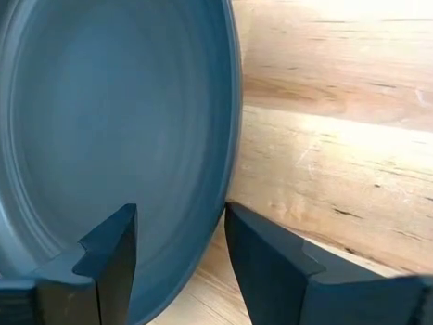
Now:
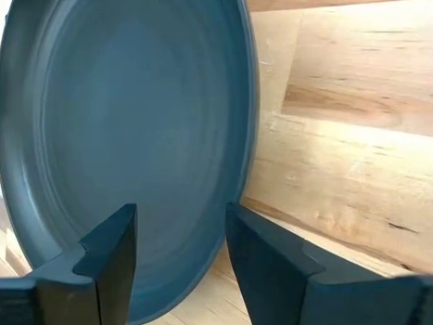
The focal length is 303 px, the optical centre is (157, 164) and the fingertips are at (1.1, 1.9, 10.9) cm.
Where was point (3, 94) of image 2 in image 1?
out of view
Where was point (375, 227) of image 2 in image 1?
[322, 214]
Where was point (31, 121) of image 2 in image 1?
out of view
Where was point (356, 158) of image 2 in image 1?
[305, 146]
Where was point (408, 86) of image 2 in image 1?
[351, 75]
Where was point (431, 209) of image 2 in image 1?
[372, 194]
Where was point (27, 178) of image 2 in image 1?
out of view
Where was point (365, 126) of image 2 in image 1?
[313, 115]
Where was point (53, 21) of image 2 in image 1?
[19, 10]
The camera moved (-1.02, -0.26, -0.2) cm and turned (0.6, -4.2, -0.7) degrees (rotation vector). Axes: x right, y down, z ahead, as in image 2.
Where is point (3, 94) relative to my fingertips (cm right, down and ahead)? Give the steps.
Match in image 1: out of view, so can't triangulate
Estimated depth ≈ 26.0 cm
Right of the camera ≈ -13.4 cm
Down from the camera ≈ -6.1 cm
Offset = (right, down, depth) - fingertips = (-13.4, -6.1, 26.0) - (1.1, 1.9, 10.9) = (-14.5, -8.0, 15.1) cm
Is that point where the fingertips would close? no
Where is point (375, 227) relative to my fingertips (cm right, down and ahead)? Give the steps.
Match in image 1: (322, 214)
Lens distortion: small
Corrected for the turn = (322, 214) rotated by (-0.6, 4.2, 0.7) degrees = (352, 222)
Shift in x = 352 - 375 = -23 px
Pixels from centre = 352 - 157 = 195 px
Depth = (focal length × move right - pixels from centre × move ahead) / shift = (303 × (-1.02) - 195 × (-0.2)) / (-23) = (-309.06 - (-39)) / (-23) = -270.06 / (-23) = 11.7 cm
Right of the camera = (x - centre x) × depth / focal length = (375 - 157) × 11.7 / 303 = 8.4 cm
Down from the camera = (y - centre y) × depth / focal length = (227 - 164) × 11.7 / 303 = 2.4 cm
Offset = (right, down, depth) - fingertips = (8.4, 2.4, 11.7) - (1.1, 1.9, 10.9) = (7.3, 0.5, 0.8) cm
Is that point where the fingertips would close? no
